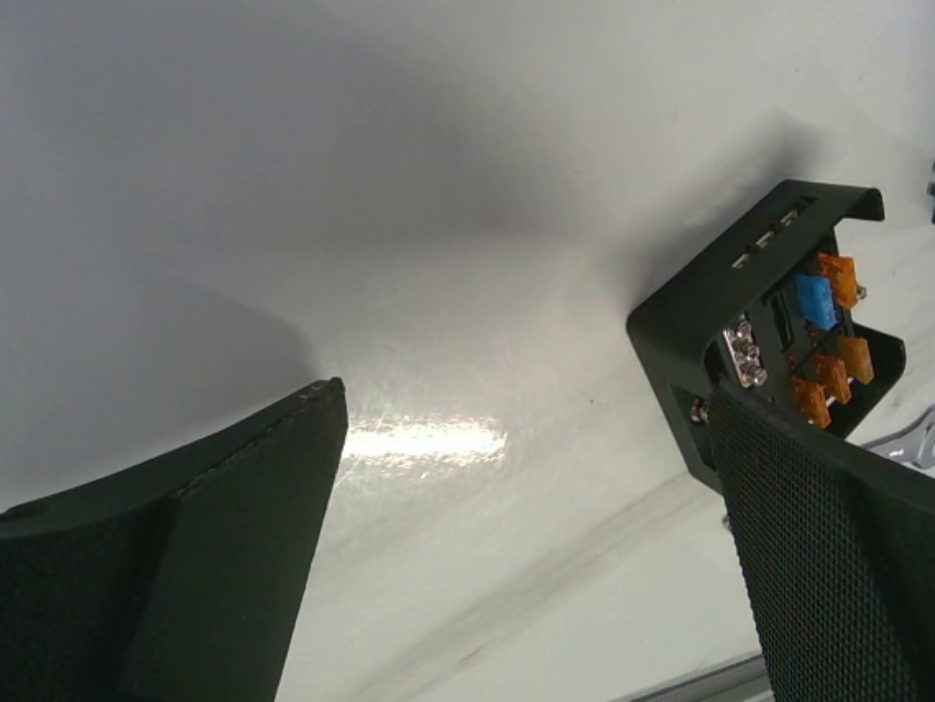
How far away from the viewer does the silver wrench at (x=911, y=446) sit? Report lengths in centimetres. 33.0
Do I correct left or right to get aligned with the silver wrench at (x=911, y=446)? right
Compute the depth of the blue fuse at (x=812, y=290) in camera coordinates. Report lengths in centimetres. 20.2
how far left-right is the blue fuse at (x=812, y=290) relative to the hand
Report lengths in centimetres. 9.7 to the right
